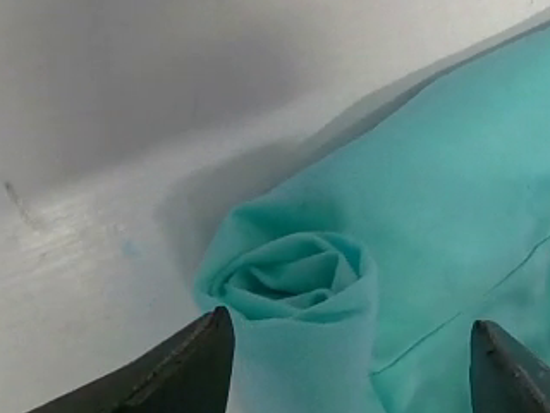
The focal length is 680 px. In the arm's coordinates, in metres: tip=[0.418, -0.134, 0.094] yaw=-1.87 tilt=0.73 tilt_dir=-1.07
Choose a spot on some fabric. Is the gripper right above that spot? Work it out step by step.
Fabric: pixel (476, 205)
Where the gripper would land: (235, 232)
Offset right in the picture ≈ 0.094 m
Offset up in the picture ≈ -0.006 m, ignoring height (the point only appears above the landing spot because of the viewpoint)
Picture right, in the arm's axes = (cos(yaw), sin(yaw)) = (cos(-1.87), sin(-1.87)) = (-0.295, -0.956)
Picture up, in the arm's axes = (-sin(yaw), cos(yaw)) = (0.956, -0.295)
Move = offset right * picture right + offset up * picture up = 0.094 * (-0.295, -0.956) + (-0.006) * (0.956, -0.295) = (-0.033, -0.088) m
Goal = tip + move = (0.418, -0.134) + (-0.033, -0.088) = (0.385, -0.222) m
Distance to move = sqrt((-0.033)^2 + (-0.088)^2) = 0.094 m
Lined up (within 0.02 m)? 0.094 >= 0.02, so no
